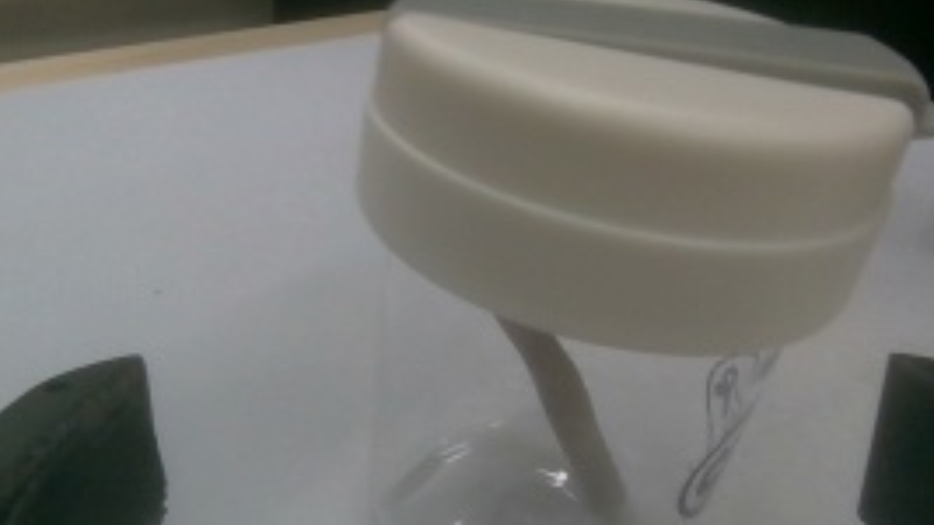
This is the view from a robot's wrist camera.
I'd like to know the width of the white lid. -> 39 mm
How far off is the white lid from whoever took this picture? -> 90 mm
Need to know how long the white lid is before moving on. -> 72 mm
